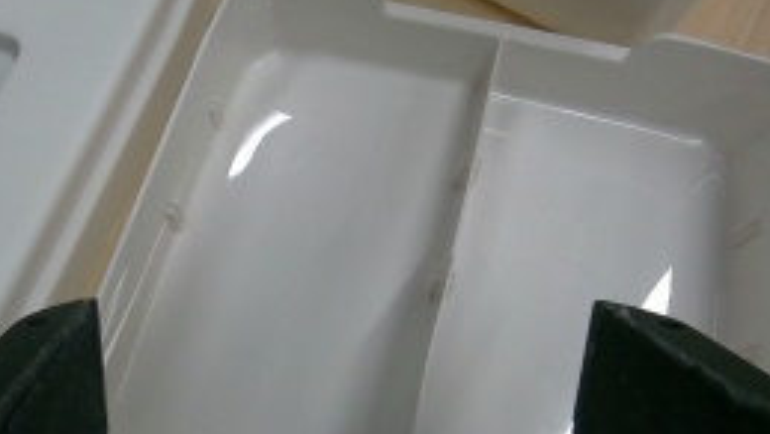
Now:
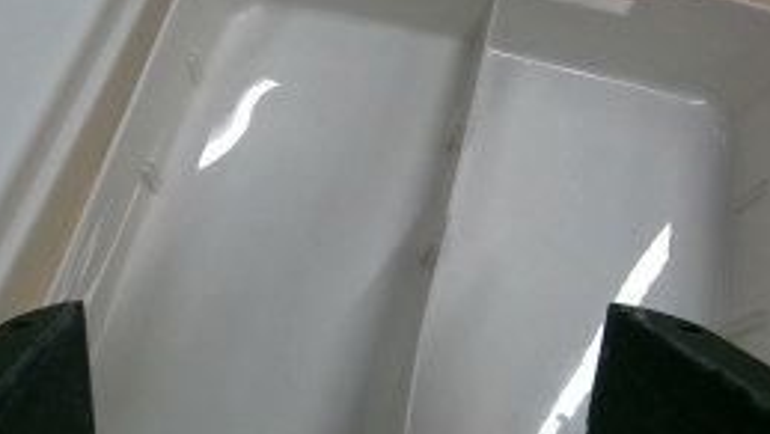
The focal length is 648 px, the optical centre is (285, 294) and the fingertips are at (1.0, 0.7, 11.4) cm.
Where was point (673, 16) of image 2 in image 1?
[667, 64]
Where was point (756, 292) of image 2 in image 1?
[750, 327]
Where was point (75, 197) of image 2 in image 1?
[105, 237]
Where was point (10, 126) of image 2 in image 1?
[47, 173]
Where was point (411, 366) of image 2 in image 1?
[420, 395]
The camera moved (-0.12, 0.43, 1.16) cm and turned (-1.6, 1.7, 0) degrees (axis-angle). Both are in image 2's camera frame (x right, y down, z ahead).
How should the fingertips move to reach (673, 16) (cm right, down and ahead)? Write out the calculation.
Same point in image 1: (667, 64)
Lens distortion: small
Corrected for the turn = (667, 64) rotated by (1.6, -1.7, 0) degrees = (645, 48)
Disparity in y = 48 − 16 = 32 px
Pixels from centre = 48 − 294 = -246 px
Depth = (focal length × move down − pixels from centre × move ahead) / disparity = (648 × 0.43 − (-246) × 1.16) / 32 = (278.64 − (-285.36)) / 32 = 564 / 32 = 17.6 cm
Right of the camera ≈ 10.7 cm
Down from the camera ≈ -7.7 cm
Offset = (right, down, depth) − fingertips = (10.7, -7.7, 17.6) − (1.0, 0.7, 11.4) = (9.7, -8.4, 6.2) cm
Between the fingers? no
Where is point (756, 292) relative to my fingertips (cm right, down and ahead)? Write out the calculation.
Same point in image 1: (750, 327)
Lens distortion: small
Corrected for the turn = (750, 327) rotated by (1.6, -1.7, 0) degrees = (721, 308)
Disparity in x = 721 − 756 = -35 px
Pixels from centre = 721 − 285 = 436 px
Depth = (focal length × move right − pixels from centre × move ahead) / disparity = (648 × (-0.12) − 436 × 1.16) / (-35) = (-77.76 − 505.76) / (-35) = -583.52 / (-35) = 16.7 cm
Right of the camera ≈ 12.3 cm
Down from the camera ≈ -0.1 cm
Offset = (right, down, depth) − fingertips = (12.3, -0.1, 16.7) − (1.0, 0.7, 11.4) = (11.3, -0.8, 5.3) cm
Between the fingers? no
